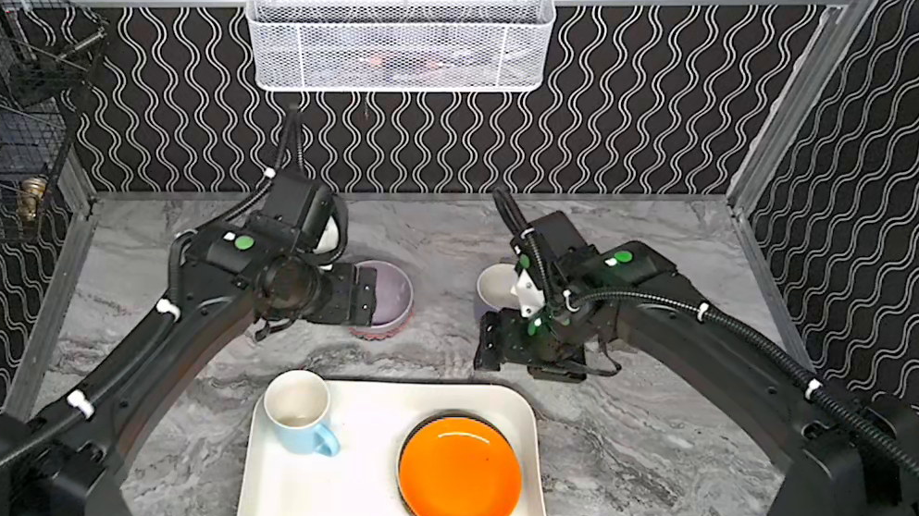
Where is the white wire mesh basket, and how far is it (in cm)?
(399, 32), 61.7 cm
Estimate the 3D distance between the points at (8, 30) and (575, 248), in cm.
82.6
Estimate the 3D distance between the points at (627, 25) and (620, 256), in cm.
54.5
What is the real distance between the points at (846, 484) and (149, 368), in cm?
47.1
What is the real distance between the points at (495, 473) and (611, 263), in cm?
37.1
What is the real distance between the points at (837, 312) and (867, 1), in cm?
43.4
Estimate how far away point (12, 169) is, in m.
0.868
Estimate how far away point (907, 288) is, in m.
0.860
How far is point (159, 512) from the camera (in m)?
0.882
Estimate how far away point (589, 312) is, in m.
0.610
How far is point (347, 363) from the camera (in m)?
1.016
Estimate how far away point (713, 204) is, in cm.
122.4
